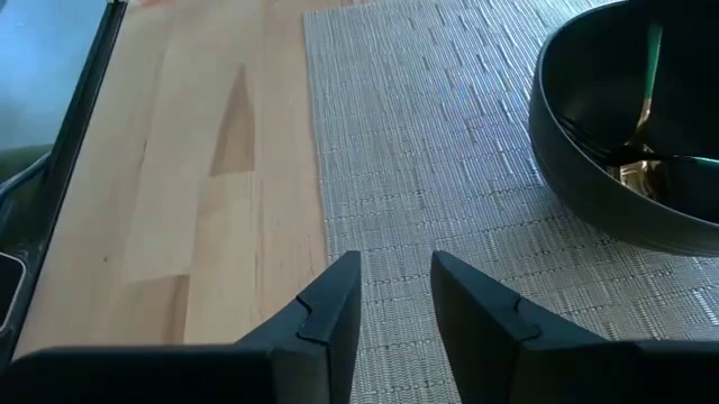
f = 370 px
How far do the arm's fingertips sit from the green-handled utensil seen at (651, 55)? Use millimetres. 212 mm
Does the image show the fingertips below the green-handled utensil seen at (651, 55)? yes
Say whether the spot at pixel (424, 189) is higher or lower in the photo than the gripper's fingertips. higher
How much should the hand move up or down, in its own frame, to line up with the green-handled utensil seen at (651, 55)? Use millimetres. up by 63 mm
